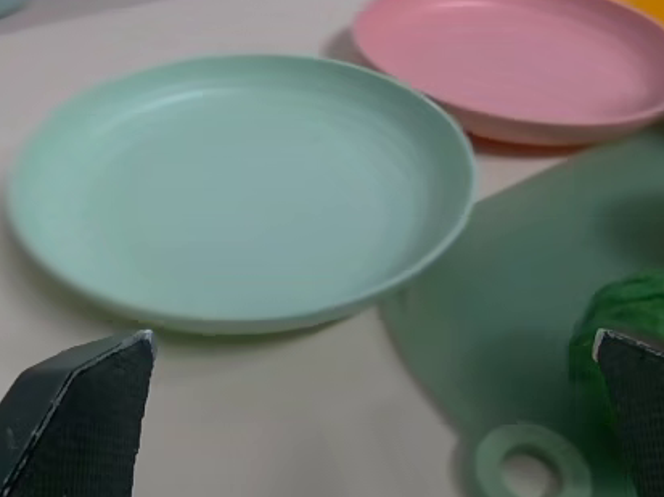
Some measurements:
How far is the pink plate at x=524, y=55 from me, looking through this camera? 40.3 cm
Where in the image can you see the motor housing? no motor housing in view
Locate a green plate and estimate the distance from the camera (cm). x=237, y=190, 29.0 cm
